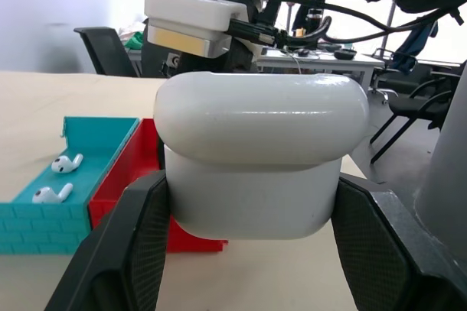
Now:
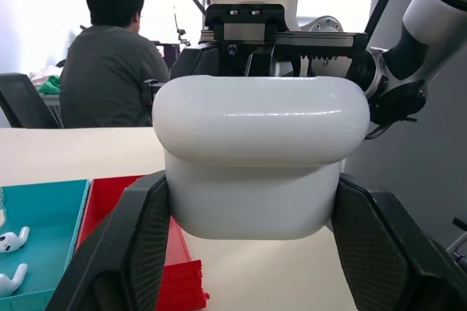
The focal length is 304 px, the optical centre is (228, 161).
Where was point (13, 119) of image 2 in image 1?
[99, 67]
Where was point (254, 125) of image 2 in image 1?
moved
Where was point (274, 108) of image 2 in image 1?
moved
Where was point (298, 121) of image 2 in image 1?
moved
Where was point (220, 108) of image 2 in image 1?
moved
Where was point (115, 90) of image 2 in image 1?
hidden
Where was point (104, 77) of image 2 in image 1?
hidden
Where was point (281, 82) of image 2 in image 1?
on the gripper
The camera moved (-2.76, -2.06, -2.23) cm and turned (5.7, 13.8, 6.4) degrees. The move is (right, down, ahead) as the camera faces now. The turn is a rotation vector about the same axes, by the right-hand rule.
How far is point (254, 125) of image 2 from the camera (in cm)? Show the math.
Same point in image 1: it moved, so can't triangulate
Depth by eye ≈ 7.0 cm
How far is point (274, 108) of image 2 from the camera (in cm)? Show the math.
Same point in image 1: it moved, so can't triangulate
Depth by eye ≈ 7.1 cm
